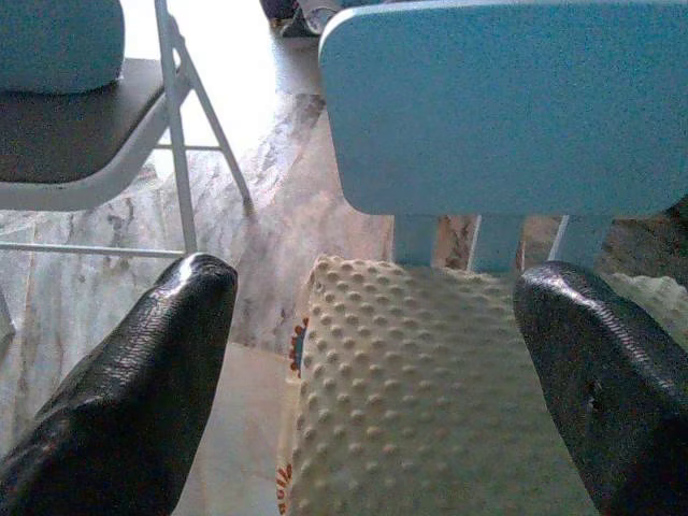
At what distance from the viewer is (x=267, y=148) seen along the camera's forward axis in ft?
3.98

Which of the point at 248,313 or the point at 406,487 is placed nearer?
the point at 406,487

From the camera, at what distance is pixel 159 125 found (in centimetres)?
67.7

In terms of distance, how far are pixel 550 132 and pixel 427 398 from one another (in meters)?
0.25

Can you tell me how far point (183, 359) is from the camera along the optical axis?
0.234ft

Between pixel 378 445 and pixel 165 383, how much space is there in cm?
31.1

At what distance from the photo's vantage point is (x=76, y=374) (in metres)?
0.06

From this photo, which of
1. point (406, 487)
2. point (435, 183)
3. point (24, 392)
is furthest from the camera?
point (24, 392)

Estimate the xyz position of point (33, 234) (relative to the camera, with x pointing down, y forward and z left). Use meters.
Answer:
(-0.061, 1.022, 0.739)

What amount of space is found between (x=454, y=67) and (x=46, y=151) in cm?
54.1

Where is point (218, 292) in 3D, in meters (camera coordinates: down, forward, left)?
(0.007, 0.091, 0.027)

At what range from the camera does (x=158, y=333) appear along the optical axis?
2.70 inches

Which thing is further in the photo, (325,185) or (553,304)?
(325,185)

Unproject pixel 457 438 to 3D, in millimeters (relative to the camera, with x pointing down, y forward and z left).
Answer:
(141, 348, -87)

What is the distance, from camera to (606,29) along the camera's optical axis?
12.83 inches

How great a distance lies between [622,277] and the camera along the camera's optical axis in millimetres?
467

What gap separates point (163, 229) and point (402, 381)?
836mm

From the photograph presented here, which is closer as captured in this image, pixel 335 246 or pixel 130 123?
pixel 130 123

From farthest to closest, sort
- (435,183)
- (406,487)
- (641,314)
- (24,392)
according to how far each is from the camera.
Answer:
(24,392), (435,183), (406,487), (641,314)

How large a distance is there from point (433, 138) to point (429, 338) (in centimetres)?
17.8

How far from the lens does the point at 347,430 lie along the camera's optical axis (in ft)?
1.15

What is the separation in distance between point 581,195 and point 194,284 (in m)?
0.43

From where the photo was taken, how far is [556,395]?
0.278ft
